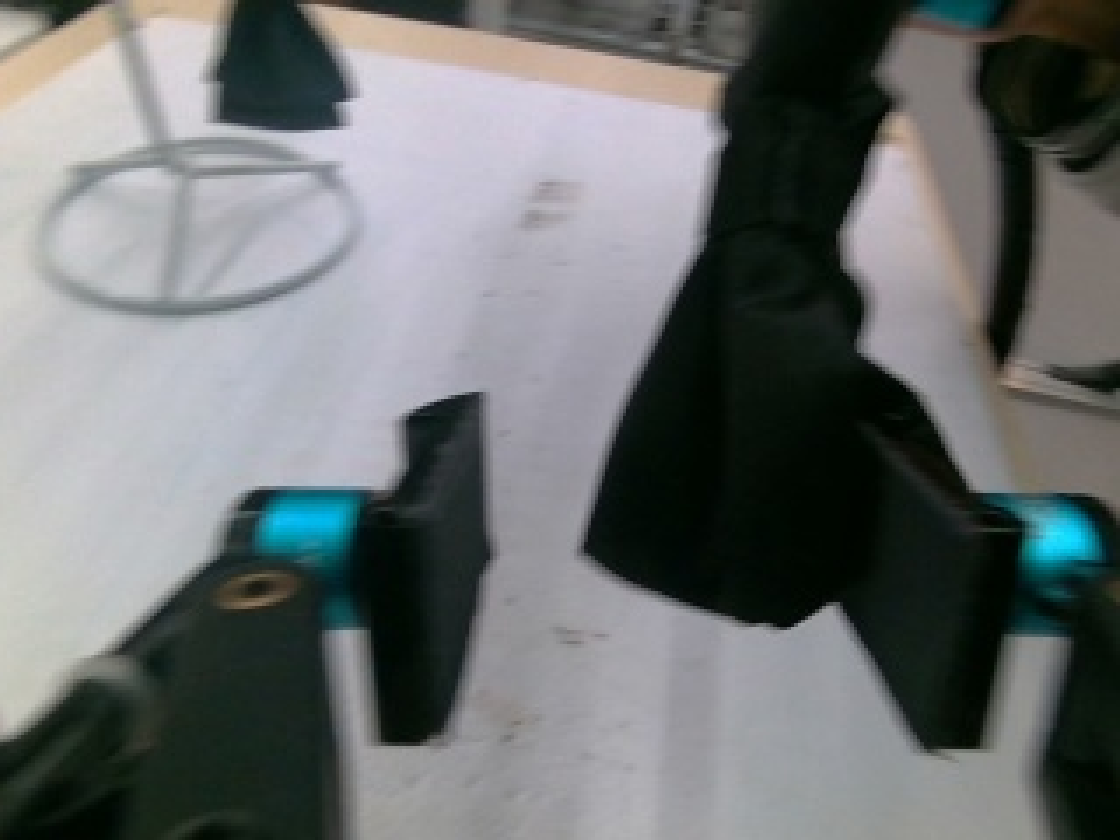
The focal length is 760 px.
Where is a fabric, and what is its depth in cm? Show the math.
Location: (285, 89)
Opposite edges: (218, 64), (337, 64)
Size in the image = 337 − 218 = 119 px
Physical size ≈ 4.2 cm
Depth = focal length × physical size ÷ size in the image = 760 × 4.2 ÷ 119 = 26.8 cm
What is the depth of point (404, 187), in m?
0.391
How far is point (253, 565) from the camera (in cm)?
7.5
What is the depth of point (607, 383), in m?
0.310
